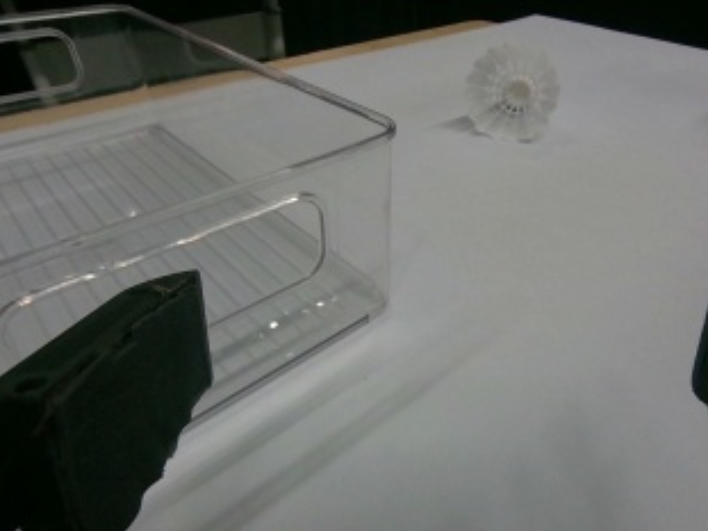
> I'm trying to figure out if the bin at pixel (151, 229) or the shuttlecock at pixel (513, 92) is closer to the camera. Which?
the bin
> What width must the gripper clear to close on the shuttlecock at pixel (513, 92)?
0.060 m
